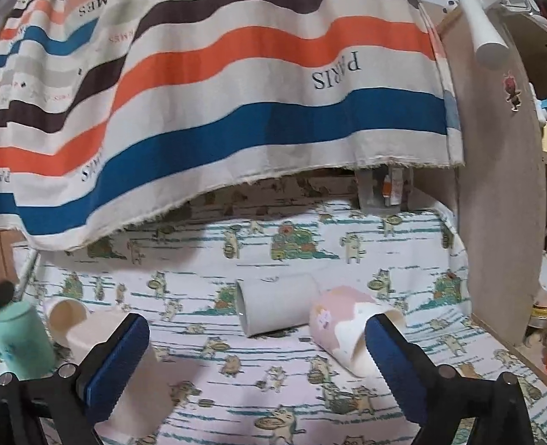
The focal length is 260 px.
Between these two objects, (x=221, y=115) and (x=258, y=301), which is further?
(x=221, y=115)

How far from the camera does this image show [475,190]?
0.323 meters

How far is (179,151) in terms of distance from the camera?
0.359 metres

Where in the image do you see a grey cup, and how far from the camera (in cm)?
[276, 304], 32.6 cm

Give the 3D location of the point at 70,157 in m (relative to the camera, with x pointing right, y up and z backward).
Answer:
(-0.426, 0.148, -0.416)

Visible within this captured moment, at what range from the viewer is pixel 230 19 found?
1.070 ft

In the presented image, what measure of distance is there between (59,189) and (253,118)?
0.439 meters

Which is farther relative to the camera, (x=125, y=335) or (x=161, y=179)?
(x=161, y=179)

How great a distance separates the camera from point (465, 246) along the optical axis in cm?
35.6

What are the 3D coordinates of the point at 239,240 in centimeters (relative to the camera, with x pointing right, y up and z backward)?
(-5.6, -3.0, -42.4)

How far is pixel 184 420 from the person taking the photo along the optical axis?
0.588 feet

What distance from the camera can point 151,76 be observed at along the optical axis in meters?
0.320

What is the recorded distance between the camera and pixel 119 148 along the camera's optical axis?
1.068 ft

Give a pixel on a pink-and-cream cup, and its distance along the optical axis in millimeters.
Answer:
(346, 335), 231 millimeters

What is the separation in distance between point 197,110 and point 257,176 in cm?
15.1

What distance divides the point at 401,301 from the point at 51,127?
0.842 meters

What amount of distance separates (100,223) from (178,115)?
208 mm

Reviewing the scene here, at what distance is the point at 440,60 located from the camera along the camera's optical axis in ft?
1.028
